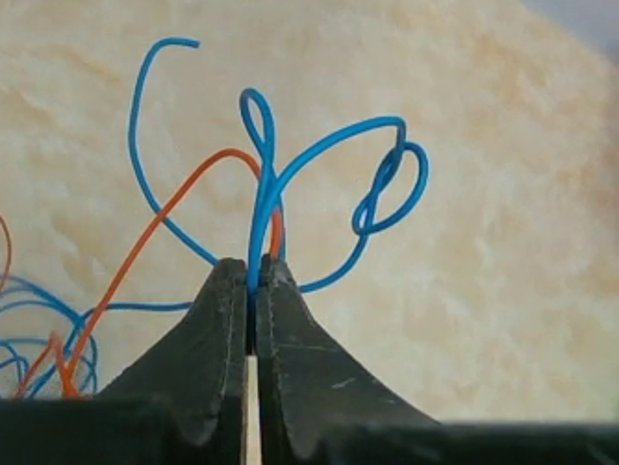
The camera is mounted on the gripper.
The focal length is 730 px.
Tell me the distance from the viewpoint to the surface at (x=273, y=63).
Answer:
52.6 cm, roughly.
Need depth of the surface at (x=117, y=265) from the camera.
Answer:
About 41.2 cm from the camera.
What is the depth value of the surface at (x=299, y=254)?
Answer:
47.0 cm or so.
